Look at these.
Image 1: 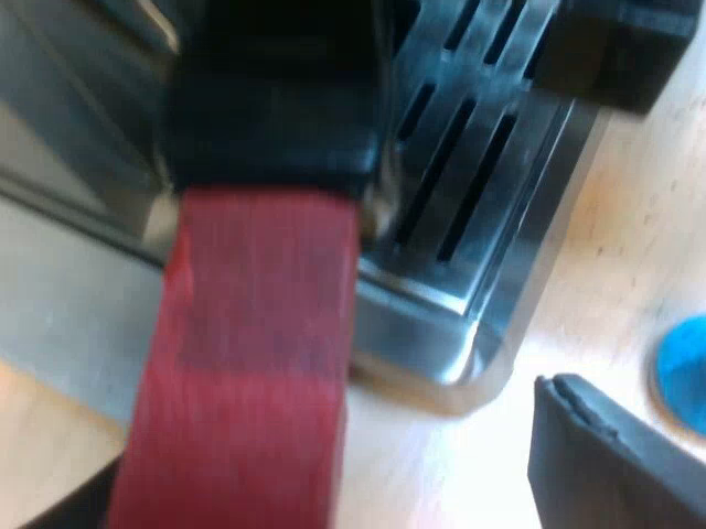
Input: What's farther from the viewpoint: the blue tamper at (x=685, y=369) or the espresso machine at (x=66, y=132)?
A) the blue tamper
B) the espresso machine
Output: A
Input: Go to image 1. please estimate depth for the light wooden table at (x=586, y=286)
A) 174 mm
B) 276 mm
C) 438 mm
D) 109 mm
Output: B
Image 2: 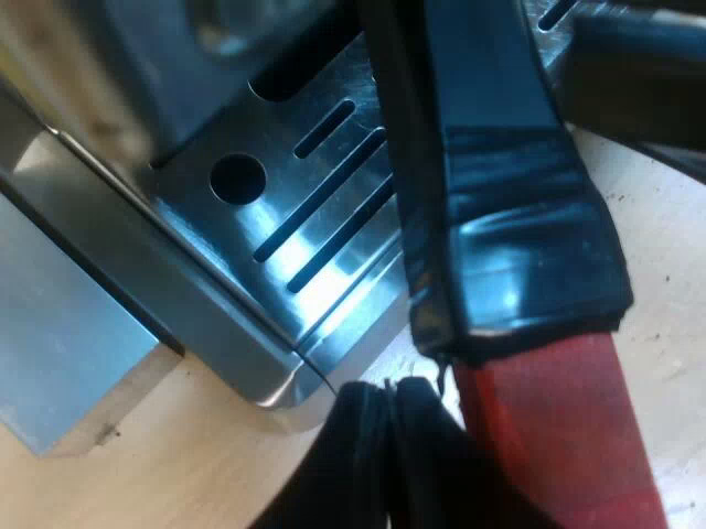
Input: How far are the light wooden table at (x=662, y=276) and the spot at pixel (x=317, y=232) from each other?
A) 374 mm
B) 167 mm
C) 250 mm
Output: B
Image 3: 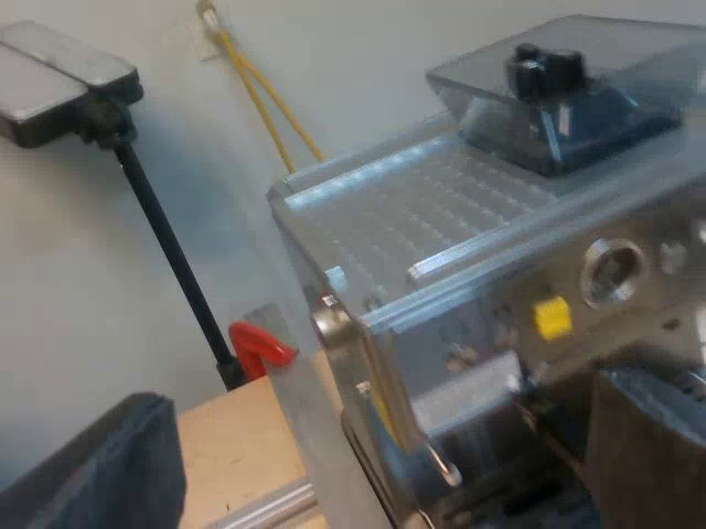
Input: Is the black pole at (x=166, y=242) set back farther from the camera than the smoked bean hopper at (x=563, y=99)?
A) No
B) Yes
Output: B
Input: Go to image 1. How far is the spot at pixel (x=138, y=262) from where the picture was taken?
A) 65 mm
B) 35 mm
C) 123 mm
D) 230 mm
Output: D
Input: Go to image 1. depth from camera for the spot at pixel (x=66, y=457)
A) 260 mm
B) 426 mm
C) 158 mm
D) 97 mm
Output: A
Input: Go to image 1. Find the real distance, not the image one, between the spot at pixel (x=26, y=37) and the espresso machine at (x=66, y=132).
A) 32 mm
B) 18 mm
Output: A
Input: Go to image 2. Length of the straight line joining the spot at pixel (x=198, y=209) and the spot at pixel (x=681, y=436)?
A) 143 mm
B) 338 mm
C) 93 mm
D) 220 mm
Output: D
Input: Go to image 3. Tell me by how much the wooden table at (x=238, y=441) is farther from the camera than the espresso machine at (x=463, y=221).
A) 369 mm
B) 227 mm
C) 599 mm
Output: A
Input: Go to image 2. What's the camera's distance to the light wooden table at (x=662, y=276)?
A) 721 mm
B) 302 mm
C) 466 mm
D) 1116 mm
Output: B
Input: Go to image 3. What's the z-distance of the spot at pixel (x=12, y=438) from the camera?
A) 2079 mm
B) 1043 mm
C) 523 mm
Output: B
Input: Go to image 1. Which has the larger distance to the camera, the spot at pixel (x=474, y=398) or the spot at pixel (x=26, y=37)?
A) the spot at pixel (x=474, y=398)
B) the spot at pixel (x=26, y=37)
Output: A
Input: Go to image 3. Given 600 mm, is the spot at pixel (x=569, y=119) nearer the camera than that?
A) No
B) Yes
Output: B
